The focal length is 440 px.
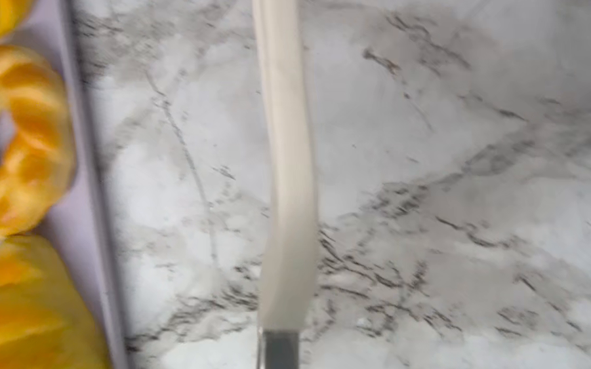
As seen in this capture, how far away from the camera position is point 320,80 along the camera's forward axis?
21.2 centimetres

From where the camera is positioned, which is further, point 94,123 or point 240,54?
point 94,123

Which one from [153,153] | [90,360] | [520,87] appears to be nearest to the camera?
[520,87]

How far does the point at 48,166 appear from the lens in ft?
0.75

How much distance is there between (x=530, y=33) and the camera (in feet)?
0.61

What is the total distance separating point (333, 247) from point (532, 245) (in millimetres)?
82

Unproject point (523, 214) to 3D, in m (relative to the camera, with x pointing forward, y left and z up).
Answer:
(0.181, -0.092, -0.011)

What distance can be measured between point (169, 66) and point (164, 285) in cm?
10.9

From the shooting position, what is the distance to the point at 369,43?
0.676ft

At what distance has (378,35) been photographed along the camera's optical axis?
0.20 metres

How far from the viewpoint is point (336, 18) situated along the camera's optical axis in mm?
212

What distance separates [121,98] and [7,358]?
0.13m

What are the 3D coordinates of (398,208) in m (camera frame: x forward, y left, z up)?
(0.196, -0.045, -0.009)

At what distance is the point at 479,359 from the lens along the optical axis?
0.598 ft

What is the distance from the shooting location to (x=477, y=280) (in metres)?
0.18

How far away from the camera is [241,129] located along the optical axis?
0.22m

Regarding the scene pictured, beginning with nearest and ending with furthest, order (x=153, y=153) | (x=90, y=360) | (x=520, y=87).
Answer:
(x=520, y=87)
(x=90, y=360)
(x=153, y=153)

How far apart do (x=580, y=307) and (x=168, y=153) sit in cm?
19.7

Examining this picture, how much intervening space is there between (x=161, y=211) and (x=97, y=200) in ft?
0.12

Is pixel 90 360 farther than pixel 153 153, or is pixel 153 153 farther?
pixel 153 153

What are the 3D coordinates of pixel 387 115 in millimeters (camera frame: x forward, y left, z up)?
(201, -42, 30)

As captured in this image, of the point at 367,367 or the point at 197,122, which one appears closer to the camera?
the point at 367,367

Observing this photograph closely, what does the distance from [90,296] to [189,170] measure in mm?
85
